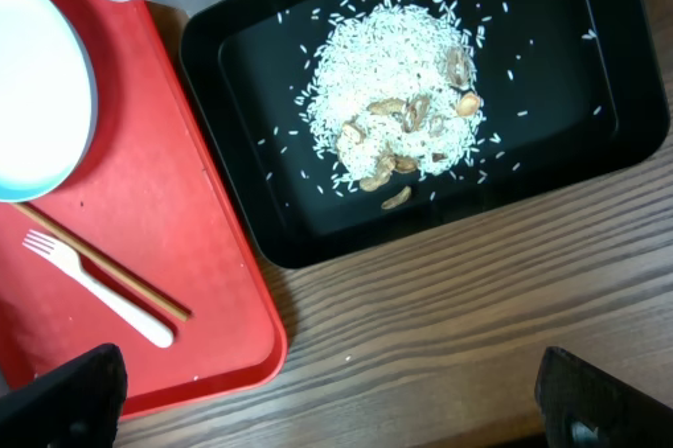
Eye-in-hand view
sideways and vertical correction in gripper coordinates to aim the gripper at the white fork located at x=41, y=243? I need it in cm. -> 26.3 centimetres left and 11.7 centimetres down
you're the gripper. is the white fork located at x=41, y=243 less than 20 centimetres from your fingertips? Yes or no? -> No
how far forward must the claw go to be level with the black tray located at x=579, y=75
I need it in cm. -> 22.2 centimetres
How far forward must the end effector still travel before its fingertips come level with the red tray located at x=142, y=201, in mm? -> 258 millimetres
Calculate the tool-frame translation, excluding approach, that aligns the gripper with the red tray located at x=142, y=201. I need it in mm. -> 161 millimetres left and 73 millimetres down
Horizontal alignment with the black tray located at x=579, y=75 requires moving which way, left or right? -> Right
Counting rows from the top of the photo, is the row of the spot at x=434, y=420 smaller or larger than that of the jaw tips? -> Larger
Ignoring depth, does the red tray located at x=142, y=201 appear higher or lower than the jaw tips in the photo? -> Higher
